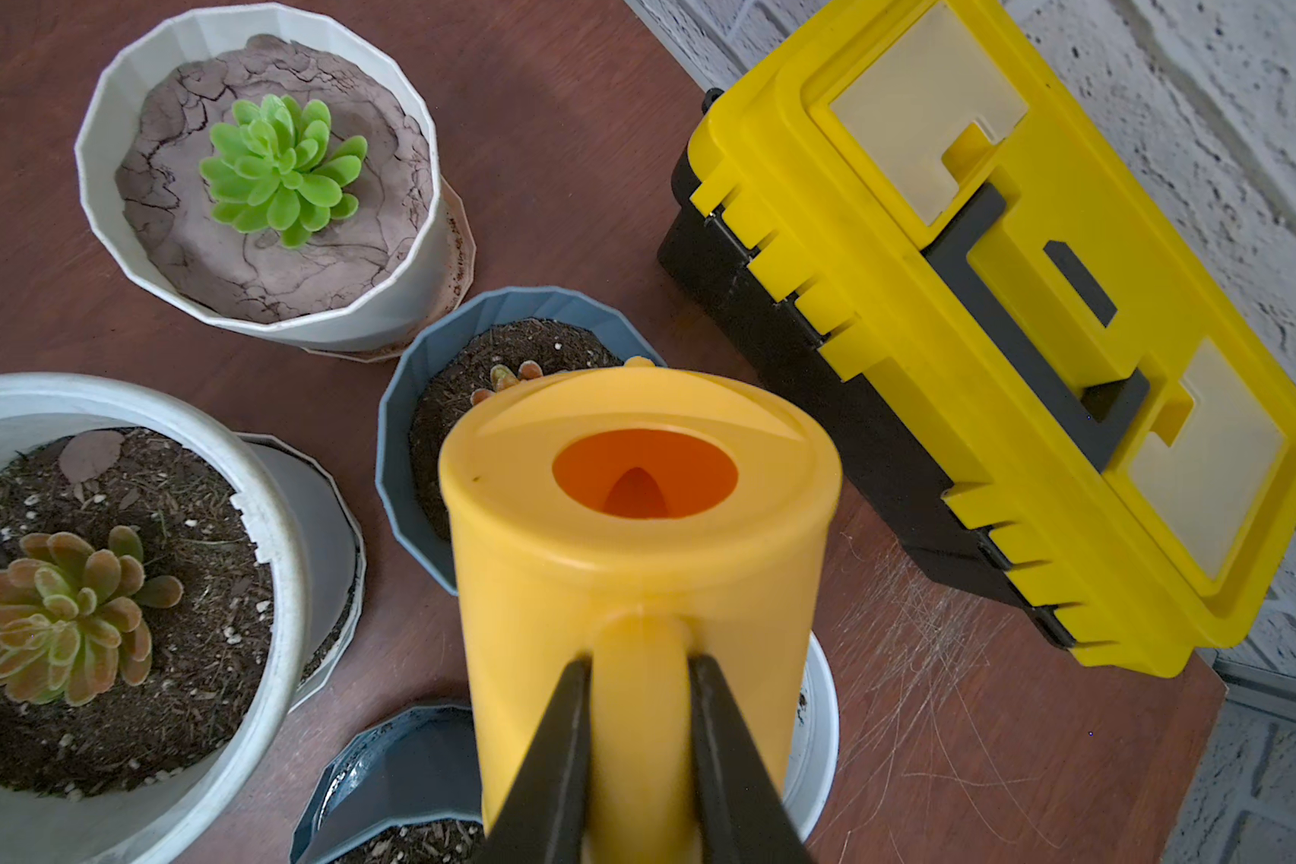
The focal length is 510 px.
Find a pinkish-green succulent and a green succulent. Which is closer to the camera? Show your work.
Pinkish-green succulent: pixel (61, 628), depth ≈ 18.9 cm
Green succulent: pixel (274, 185), depth ≈ 22.2 cm
Depths: 18.9 < 22.2
Closer to the camera: pinkish-green succulent
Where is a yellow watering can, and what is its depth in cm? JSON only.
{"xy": [685, 552], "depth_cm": 7.2}
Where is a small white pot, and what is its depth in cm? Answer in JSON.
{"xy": [411, 286], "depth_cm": 24.9}
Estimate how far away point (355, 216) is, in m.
0.247
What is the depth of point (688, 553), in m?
0.072
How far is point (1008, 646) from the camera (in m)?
0.415
